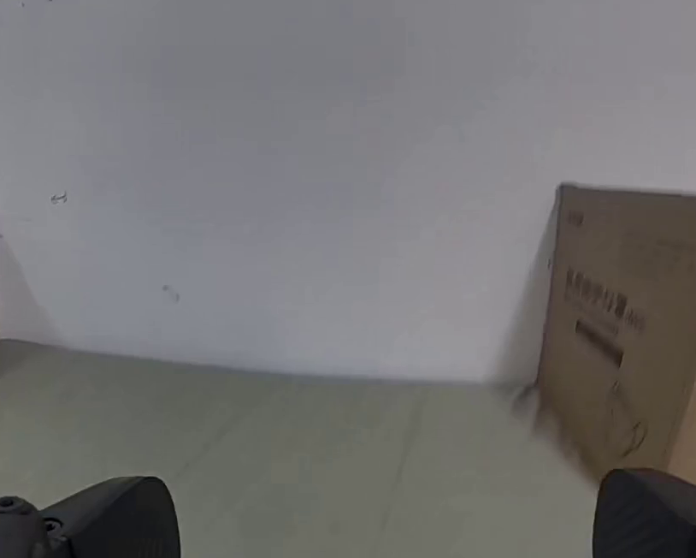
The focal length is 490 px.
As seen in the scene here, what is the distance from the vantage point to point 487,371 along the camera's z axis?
1.171 meters

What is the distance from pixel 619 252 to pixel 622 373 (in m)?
0.212

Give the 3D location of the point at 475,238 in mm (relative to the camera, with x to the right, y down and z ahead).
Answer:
(299, -95, 1109)

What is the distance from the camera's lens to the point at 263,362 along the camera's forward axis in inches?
46.79

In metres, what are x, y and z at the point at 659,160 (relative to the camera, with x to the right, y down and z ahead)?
(0.781, -0.296, 1.034)

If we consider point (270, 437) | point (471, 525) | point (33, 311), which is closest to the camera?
point (471, 525)

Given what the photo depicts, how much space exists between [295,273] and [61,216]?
651 millimetres

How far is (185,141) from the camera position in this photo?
43.03 inches

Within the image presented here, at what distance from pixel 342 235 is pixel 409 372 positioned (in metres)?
0.373

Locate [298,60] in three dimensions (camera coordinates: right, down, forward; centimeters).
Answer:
(-11.8, -50.1, 104.5)

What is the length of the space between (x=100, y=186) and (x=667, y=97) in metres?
1.455

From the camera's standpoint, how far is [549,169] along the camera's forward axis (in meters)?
1.065

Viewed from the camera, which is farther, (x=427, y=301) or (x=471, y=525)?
(x=427, y=301)

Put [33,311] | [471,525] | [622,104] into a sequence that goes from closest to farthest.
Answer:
[471,525]
[622,104]
[33,311]

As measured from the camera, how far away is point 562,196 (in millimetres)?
1075

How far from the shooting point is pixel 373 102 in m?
1.057

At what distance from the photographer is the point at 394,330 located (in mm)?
1160

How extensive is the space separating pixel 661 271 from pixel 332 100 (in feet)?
2.543

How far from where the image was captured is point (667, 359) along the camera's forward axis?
0.591 meters

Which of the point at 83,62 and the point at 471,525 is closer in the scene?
the point at 471,525

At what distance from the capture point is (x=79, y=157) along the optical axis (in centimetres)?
110.9

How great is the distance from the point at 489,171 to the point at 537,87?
9.26 inches

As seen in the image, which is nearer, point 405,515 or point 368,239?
point 405,515
